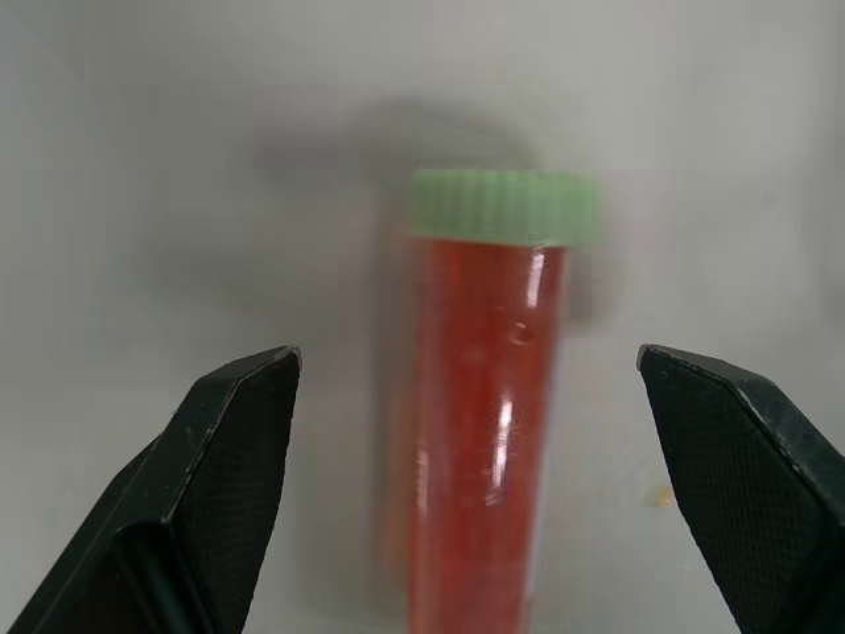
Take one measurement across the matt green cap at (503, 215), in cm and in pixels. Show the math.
Real size ~ 1.3 cm
Edges: (503, 243), (505, 170)
Size in the image = sqrt((505 - 503)**2 + (243 - 170)**2) = 73 px
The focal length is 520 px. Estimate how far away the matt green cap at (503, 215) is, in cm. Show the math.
Depth = focal length * real size / size in the image = 520 * 1.3 / 73 = 9.3 cm
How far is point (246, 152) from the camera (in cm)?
10.9
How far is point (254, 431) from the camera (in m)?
0.08
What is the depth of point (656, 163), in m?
0.11
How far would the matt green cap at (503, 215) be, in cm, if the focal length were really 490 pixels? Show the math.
Depth = focal length * real size / size in the image = 490 * 1.3 / 73 = 8.7 cm
